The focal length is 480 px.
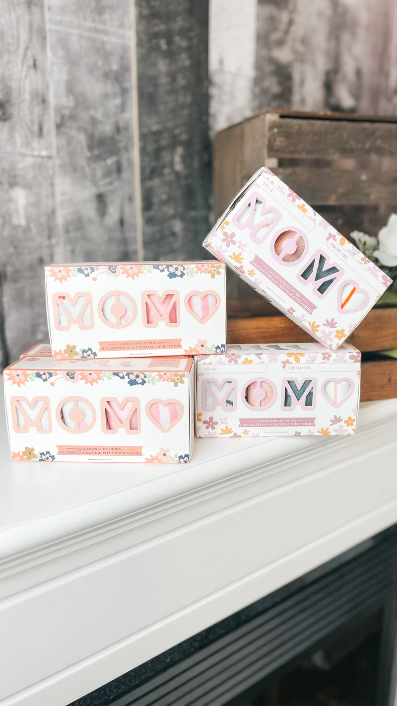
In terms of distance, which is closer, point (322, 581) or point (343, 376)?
point (343, 376)

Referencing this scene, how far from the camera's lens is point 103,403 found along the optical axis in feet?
1.95

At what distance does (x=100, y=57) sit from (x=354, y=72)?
691 millimetres

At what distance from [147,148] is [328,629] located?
1021 mm

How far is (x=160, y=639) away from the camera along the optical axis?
24.4 inches

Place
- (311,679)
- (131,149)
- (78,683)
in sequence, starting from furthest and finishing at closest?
(131,149)
(311,679)
(78,683)

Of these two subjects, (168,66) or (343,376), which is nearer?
(343,376)

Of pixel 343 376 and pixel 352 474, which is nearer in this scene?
pixel 343 376

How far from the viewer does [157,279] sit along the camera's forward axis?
612 mm

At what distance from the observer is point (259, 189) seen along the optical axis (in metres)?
0.61

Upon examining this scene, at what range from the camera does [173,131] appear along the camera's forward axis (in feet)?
3.63

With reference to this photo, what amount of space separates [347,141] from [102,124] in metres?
0.51

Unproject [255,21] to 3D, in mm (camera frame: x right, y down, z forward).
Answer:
(135, -788, 1147)

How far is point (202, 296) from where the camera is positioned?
624 millimetres

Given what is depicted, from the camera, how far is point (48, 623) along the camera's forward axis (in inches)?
20.4

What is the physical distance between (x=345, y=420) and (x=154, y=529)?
0.30 m

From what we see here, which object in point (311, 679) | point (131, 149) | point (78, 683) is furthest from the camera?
point (131, 149)

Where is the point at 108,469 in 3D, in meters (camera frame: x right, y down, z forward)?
(-0.11, 0.14, 0.60)

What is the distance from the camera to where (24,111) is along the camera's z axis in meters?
0.93

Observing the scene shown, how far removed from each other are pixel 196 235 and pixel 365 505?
732 mm

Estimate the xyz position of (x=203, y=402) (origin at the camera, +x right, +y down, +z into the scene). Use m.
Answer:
(0.01, 0.07, 0.66)

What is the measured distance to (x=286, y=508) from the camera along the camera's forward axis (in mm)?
712

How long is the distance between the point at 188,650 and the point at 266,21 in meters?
1.34
